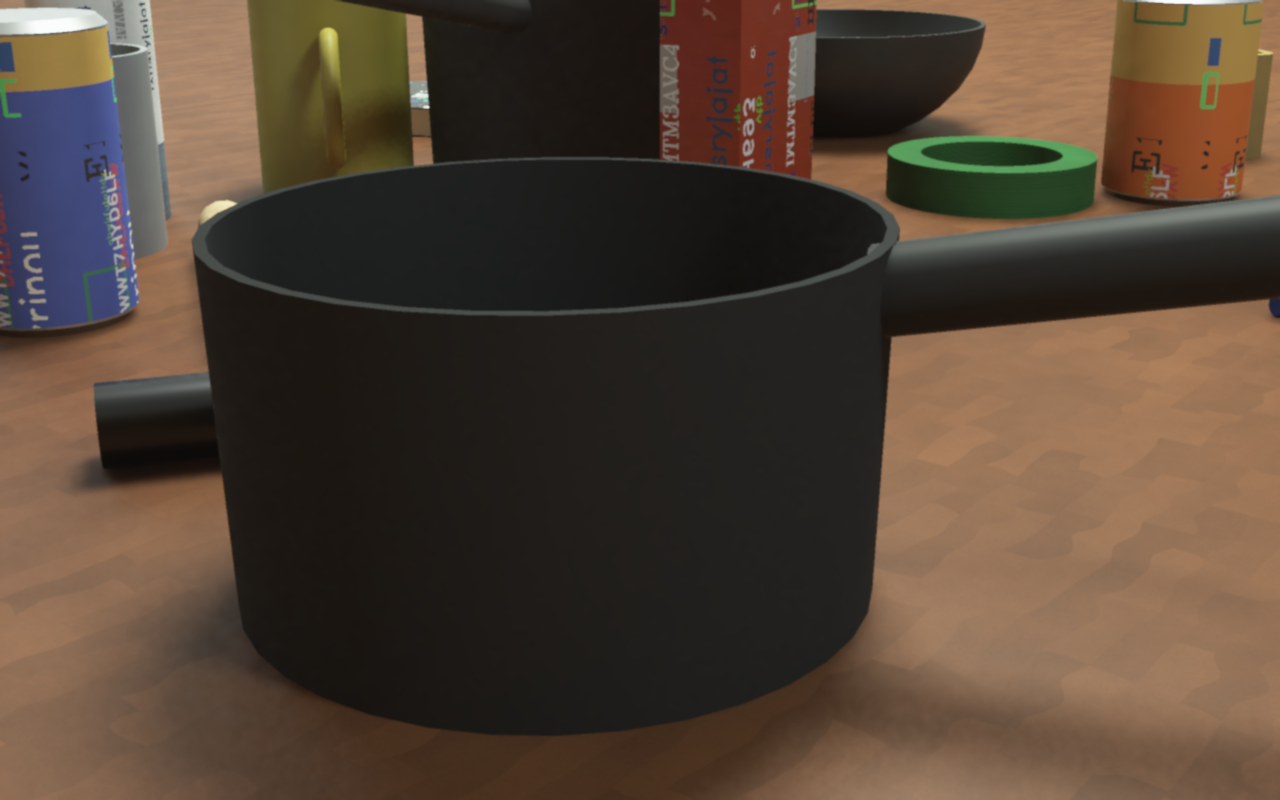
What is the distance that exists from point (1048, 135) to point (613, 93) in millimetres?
376

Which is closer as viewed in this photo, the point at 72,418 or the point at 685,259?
the point at 685,259

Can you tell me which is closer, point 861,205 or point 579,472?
point 579,472

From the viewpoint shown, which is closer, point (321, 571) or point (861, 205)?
point (321, 571)

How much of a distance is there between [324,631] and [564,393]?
0.275 feet

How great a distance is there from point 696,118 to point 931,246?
38.0 centimetres

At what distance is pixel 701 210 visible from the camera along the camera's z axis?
460 mm

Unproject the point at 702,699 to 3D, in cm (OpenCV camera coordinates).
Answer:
(1.4, 6.6, 34.8)

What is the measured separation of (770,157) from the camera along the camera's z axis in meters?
0.749

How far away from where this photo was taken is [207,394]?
48.8cm

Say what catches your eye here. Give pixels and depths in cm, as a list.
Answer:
- mug (329,89): 81.3 cm

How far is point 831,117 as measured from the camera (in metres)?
1.023

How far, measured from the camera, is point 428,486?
1.064 ft

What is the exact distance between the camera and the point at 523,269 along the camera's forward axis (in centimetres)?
47.5

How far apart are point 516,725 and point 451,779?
2.1cm

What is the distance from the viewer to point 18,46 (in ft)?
1.930

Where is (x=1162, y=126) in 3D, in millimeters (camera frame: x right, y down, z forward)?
(274, -144, 831)

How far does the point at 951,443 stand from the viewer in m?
0.509
